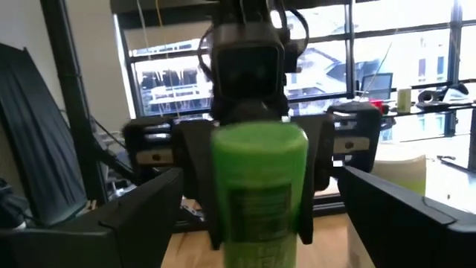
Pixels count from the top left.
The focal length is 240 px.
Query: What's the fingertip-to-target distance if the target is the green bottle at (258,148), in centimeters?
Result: 2.6 centimeters.
